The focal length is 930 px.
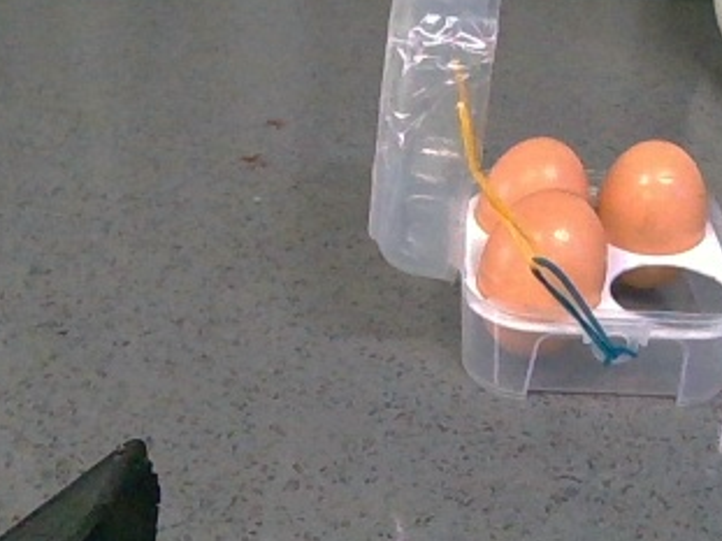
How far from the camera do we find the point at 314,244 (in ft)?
1.31

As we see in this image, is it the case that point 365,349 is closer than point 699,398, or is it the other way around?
point 699,398

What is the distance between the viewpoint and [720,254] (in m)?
0.33

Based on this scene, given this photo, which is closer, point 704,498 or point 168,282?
point 704,498

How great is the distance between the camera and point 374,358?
1.086 ft

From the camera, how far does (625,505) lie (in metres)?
0.27

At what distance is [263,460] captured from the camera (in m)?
0.29

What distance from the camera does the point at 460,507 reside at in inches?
10.62

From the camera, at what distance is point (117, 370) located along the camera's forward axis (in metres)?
0.33

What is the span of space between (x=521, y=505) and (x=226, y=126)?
0.30 metres

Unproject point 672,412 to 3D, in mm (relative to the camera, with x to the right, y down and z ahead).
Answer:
(105, 48, 304)

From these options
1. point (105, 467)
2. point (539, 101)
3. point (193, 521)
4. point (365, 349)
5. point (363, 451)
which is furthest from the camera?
point (539, 101)

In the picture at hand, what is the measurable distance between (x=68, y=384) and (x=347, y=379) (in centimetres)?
9.3

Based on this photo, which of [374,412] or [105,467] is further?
[374,412]

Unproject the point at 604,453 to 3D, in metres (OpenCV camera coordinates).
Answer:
(0.077, 0.058, 0.287)

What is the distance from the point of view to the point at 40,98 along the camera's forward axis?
539 mm

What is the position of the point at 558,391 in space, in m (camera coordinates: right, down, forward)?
(0.067, 0.041, 0.310)

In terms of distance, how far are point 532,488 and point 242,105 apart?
323 millimetres

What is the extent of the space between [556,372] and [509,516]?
5.8 centimetres

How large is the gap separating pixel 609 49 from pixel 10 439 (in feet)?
1.56

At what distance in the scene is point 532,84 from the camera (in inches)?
22.24

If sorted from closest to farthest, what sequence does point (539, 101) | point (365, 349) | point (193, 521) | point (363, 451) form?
point (193, 521), point (363, 451), point (365, 349), point (539, 101)

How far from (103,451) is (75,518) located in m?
0.22
